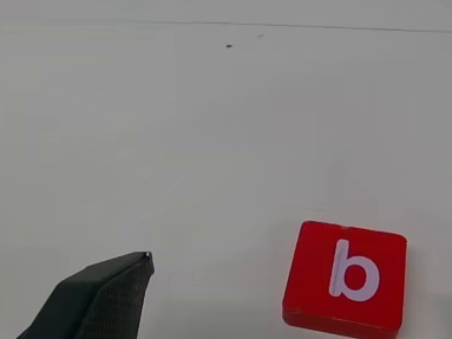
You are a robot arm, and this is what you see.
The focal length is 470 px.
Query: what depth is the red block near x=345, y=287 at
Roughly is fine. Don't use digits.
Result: thirteen centimetres
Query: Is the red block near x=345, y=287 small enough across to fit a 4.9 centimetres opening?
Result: yes
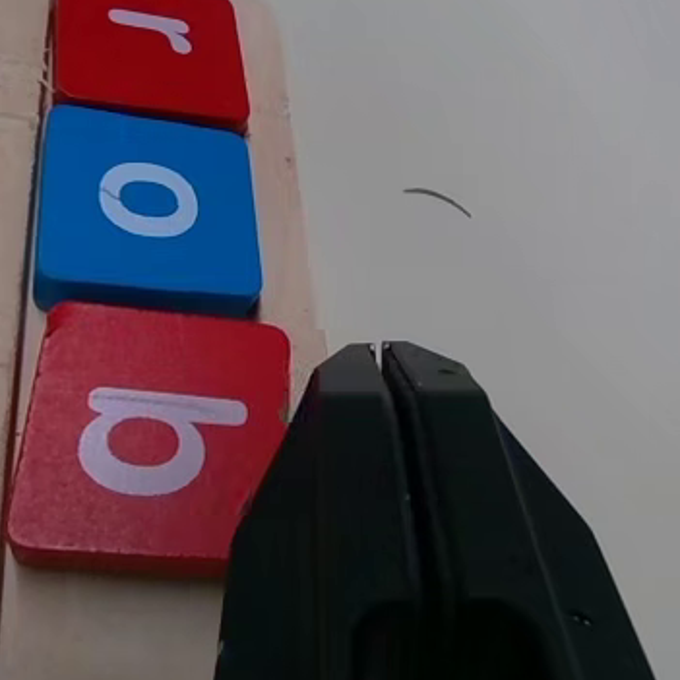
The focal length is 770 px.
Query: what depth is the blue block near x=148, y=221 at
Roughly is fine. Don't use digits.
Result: ten centimetres
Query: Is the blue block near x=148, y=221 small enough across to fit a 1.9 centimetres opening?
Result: no
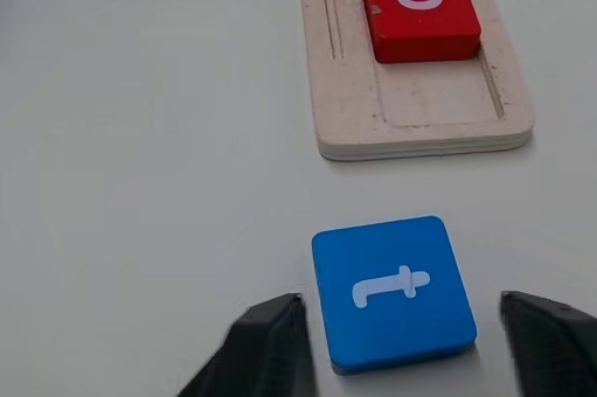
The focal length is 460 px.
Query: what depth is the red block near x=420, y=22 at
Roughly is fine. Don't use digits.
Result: fourteen centimetres
